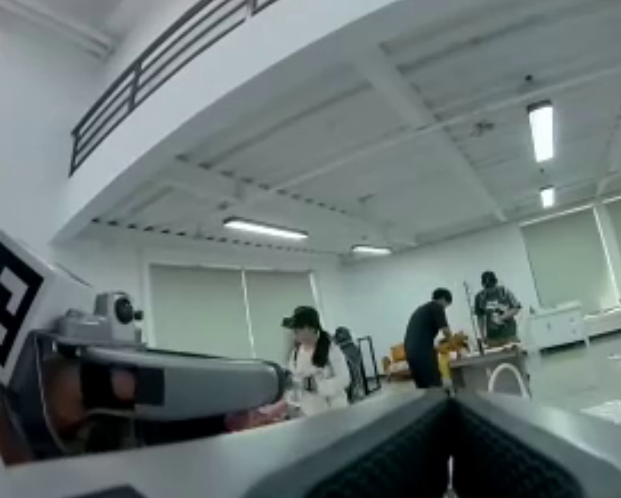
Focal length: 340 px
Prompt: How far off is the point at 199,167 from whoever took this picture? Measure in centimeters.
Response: 324.4 centimeters or so.

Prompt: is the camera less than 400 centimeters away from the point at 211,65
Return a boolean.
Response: True

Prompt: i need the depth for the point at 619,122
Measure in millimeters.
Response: The camera is 2511 millimeters from the point at 619,122.

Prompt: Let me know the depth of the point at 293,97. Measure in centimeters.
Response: The camera is 229.0 centimeters from the point at 293,97.

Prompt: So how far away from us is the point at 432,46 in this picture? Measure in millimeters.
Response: Estimated at 1833 millimeters.

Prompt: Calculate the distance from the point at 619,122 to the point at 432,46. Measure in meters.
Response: Around 2.620 meters, point to point.

